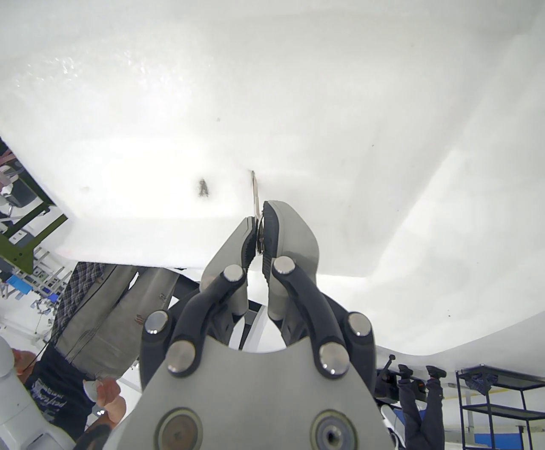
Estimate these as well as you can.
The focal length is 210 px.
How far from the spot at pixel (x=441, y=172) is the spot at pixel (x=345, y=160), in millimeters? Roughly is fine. 81
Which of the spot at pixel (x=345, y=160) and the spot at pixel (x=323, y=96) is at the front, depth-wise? spot at pixel (x=323, y=96)
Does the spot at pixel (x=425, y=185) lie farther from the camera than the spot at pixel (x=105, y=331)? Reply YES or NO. NO
